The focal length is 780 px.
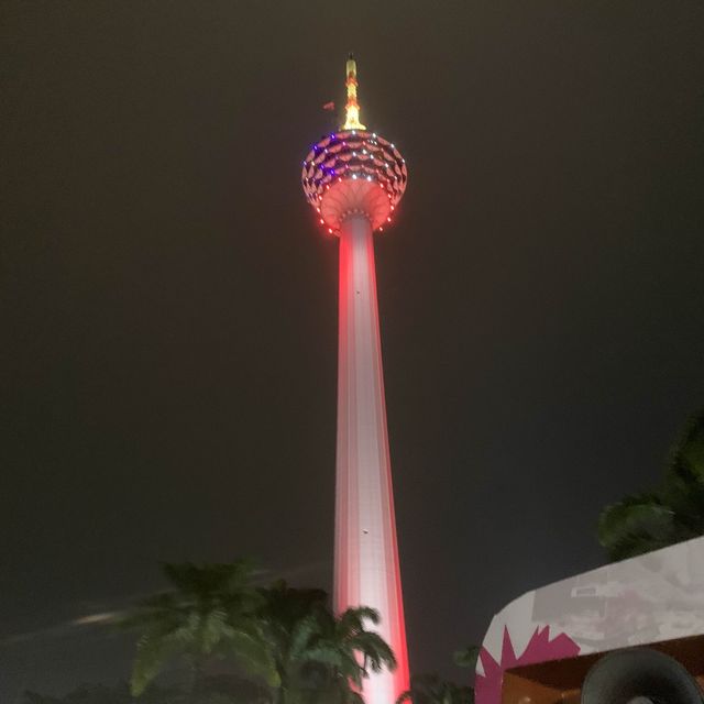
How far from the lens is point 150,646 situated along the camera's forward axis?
2359 cm

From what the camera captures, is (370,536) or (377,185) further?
(377,185)

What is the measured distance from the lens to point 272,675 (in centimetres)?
2362

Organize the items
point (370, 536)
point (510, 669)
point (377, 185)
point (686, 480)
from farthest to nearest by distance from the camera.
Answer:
point (377, 185) > point (370, 536) > point (686, 480) > point (510, 669)

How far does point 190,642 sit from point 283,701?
3.48 meters

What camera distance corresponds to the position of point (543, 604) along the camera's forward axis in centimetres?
1031

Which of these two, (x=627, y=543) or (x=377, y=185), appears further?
(x=377, y=185)

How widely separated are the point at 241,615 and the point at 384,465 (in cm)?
2763

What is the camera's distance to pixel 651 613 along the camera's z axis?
956cm

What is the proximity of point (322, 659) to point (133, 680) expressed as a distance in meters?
6.22

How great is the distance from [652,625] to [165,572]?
18.7 m

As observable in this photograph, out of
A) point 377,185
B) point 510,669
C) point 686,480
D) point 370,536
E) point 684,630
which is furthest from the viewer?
point 377,185

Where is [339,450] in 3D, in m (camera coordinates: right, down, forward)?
(-0.85, 6.59, 52.47)

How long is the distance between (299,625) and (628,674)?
68.9ft

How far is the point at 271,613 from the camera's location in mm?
26625

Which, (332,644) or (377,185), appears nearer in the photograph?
(332,644)

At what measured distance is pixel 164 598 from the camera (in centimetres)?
2470

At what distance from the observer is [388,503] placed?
5059 cm

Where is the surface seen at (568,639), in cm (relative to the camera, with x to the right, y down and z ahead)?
(272, 362, 986)

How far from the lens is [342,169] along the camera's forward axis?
65625mm

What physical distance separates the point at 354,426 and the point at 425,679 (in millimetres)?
16824

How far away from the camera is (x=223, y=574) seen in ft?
82.2

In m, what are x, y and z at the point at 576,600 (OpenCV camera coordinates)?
(2.89, 3.19, 10.06)
